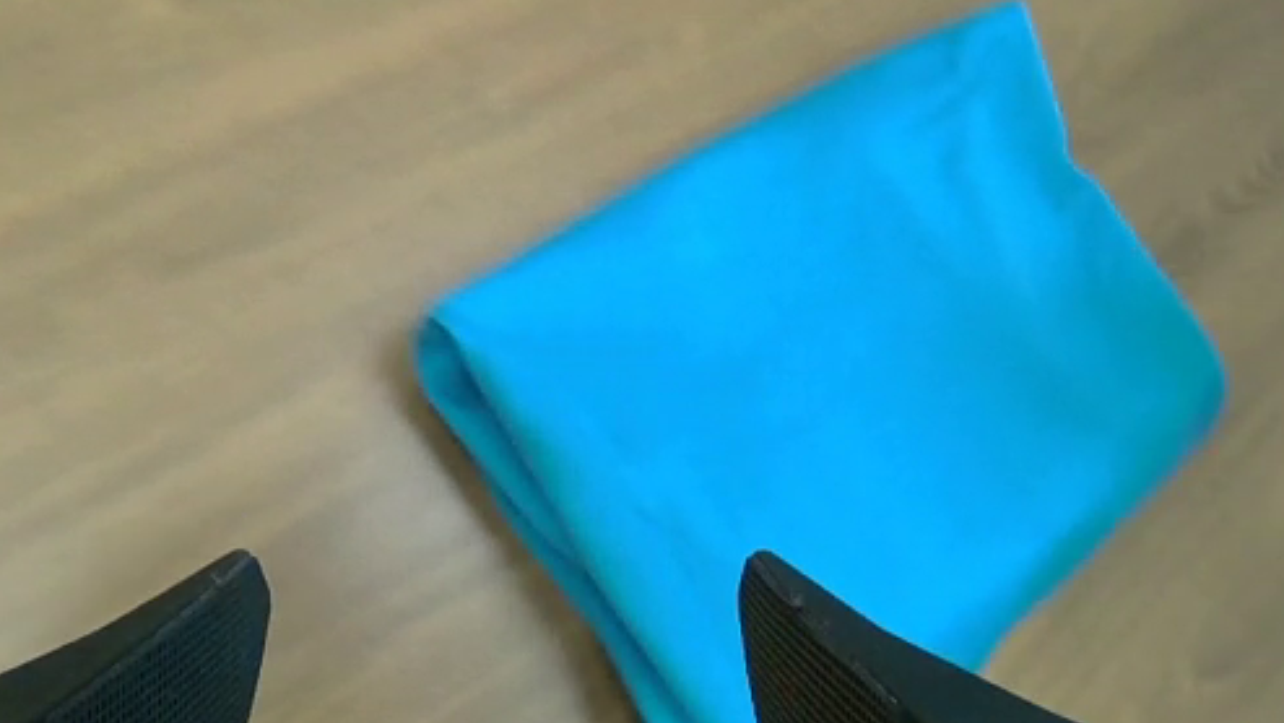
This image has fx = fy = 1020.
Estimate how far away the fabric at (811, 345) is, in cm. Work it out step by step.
True span: about 18.2 cm
Opposite edges: (697, 154), (991, 645)
Span in the image = sqrt((991 - 697)^2 + (645 - 154)^2) = 572 px
Distance = focal length * true span / span in the image = 1020 * 18.2 / 572 = 32.5 cm
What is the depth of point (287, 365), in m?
0.298
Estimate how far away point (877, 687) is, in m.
0.092
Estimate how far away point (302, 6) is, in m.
0.319
